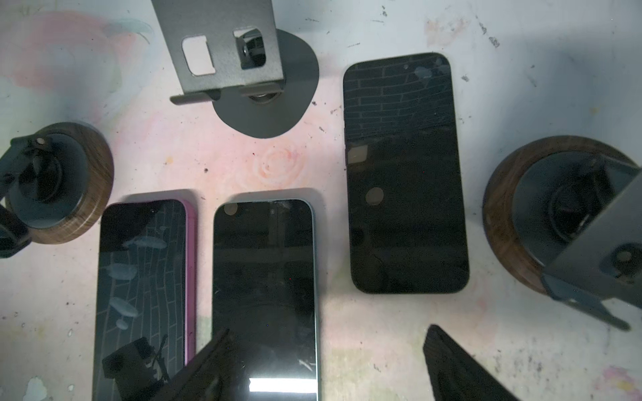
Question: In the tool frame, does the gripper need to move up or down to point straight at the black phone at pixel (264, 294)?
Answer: Go down.

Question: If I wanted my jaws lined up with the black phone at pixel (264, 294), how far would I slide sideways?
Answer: Around 3.9 centimeters left.

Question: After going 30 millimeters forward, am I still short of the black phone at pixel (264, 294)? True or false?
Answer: True.

